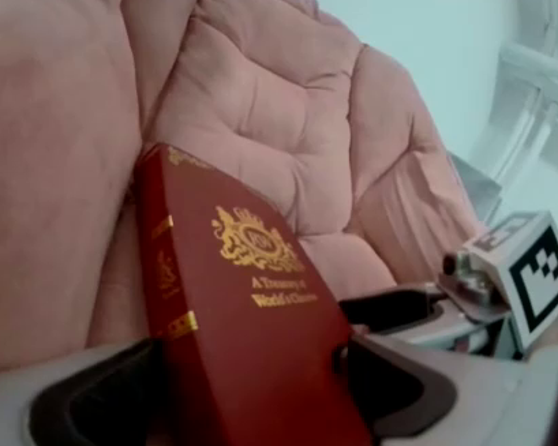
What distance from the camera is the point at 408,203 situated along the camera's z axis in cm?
31.6

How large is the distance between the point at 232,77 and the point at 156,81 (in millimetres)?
119

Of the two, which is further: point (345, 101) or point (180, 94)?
point (345, 101)

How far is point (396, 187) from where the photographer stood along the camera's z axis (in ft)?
1.13

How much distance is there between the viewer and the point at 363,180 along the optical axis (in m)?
0.40

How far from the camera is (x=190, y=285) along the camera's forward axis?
86mm

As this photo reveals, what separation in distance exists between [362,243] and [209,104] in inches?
12.22

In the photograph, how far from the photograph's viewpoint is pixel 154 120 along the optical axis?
0.20m

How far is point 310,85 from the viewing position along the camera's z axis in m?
0.38

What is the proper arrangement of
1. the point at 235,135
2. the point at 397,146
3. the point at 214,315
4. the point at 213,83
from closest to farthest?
the point at 214,315, the point at 213,83, the point at 235,135, the point at 397,146

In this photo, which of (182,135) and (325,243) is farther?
(325,243)

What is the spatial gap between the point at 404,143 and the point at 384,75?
18.5 cm

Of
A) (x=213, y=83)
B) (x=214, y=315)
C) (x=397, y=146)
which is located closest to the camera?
(x=214, y=315)

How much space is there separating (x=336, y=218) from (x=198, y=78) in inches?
12.06

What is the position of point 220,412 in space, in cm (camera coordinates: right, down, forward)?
(-1.9, 6.9, 5.5)

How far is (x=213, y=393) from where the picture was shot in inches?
2.30

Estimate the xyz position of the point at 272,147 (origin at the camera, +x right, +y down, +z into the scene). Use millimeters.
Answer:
(-10, -128, 345)

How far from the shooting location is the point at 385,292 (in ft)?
0.65

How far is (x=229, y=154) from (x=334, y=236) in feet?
0.70

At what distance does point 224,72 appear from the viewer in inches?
10.17

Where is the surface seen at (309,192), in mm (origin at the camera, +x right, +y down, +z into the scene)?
(50, -50, 343)

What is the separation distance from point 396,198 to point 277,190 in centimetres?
20.1

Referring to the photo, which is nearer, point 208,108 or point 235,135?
point 208,108
